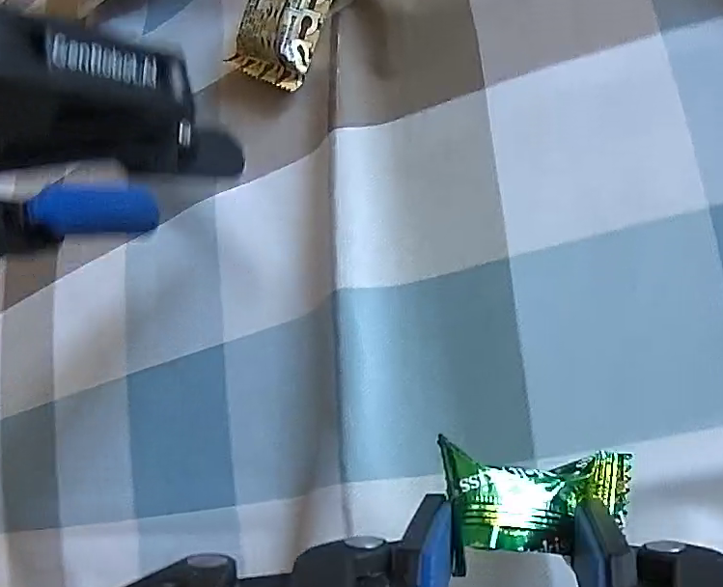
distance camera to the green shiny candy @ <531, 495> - 0.134 metres.
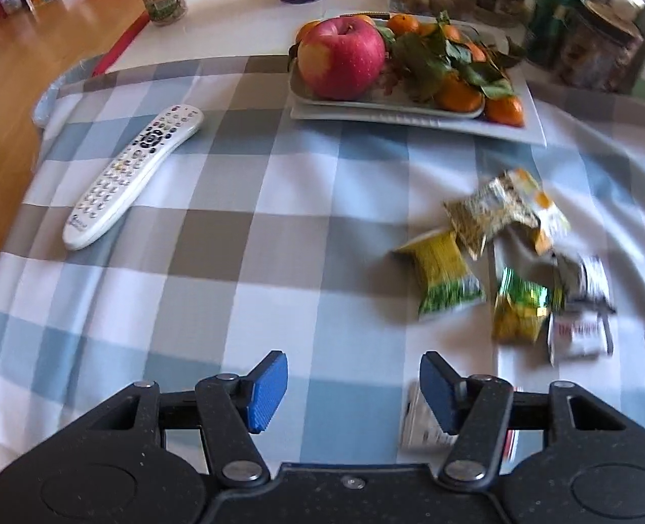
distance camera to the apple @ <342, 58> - 0.267 metres.
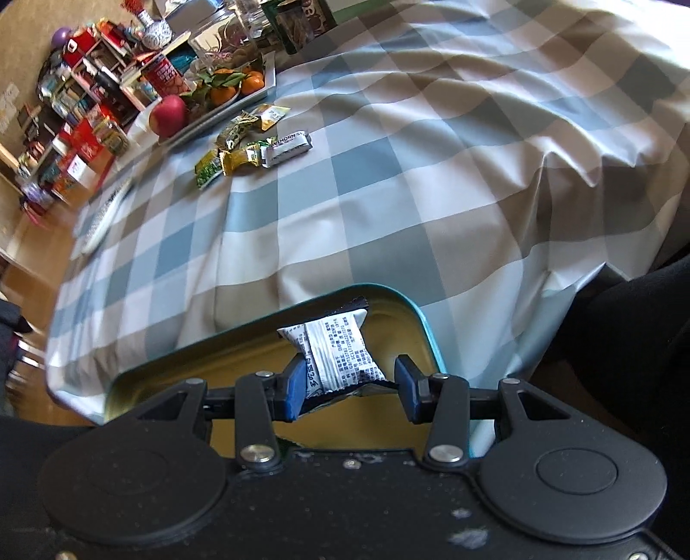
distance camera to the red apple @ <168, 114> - 0.417 metres.
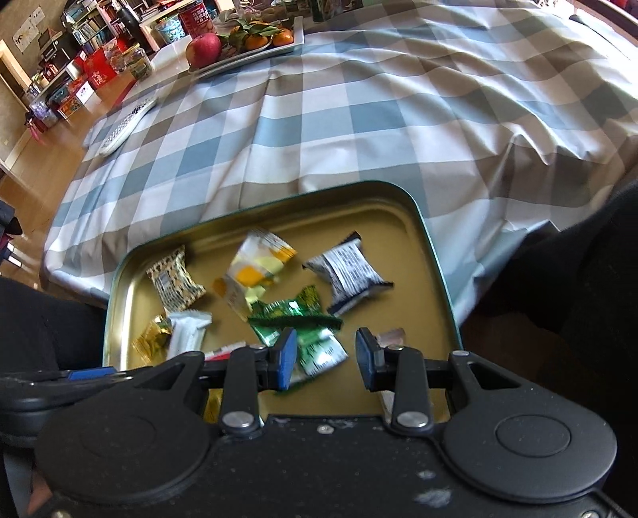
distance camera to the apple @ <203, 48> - 0.419 metres.
